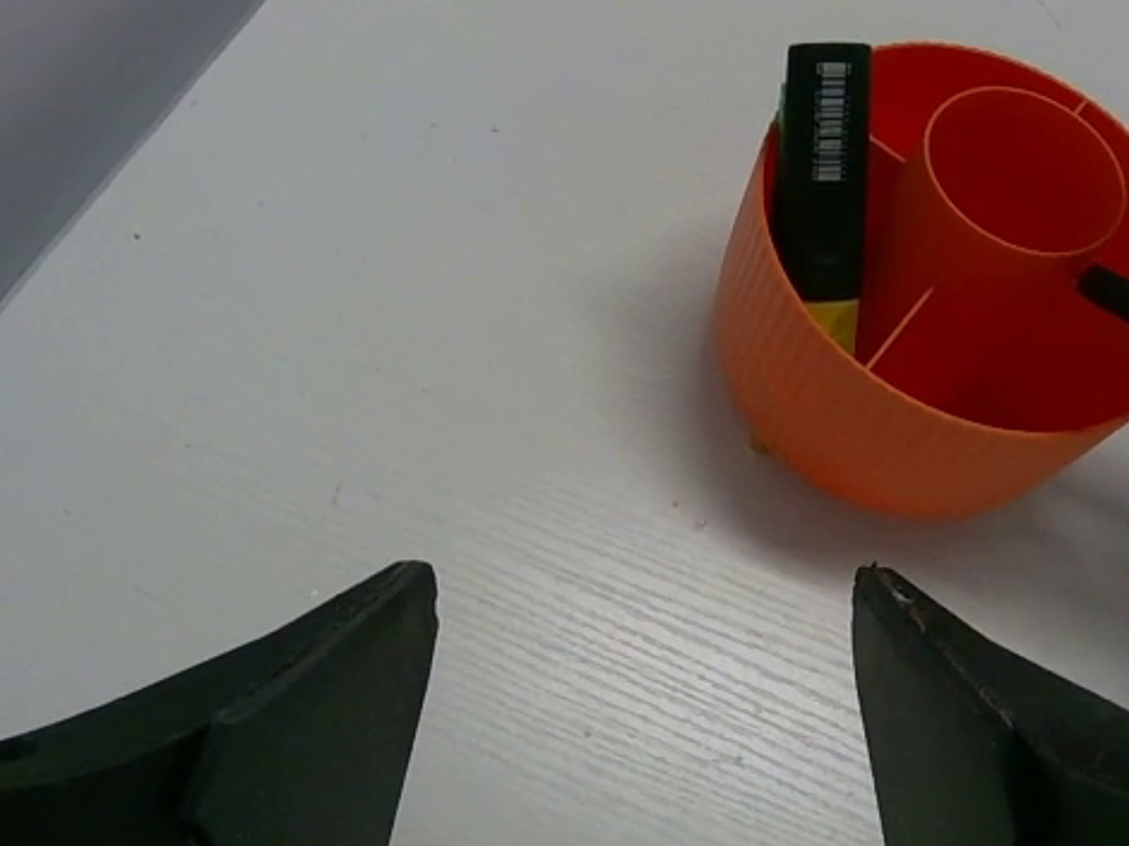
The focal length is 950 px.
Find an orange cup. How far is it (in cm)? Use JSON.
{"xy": [1010, 198], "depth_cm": 30.1}
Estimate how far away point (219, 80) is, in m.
0.385
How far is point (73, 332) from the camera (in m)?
0.331
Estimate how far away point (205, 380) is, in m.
0.332
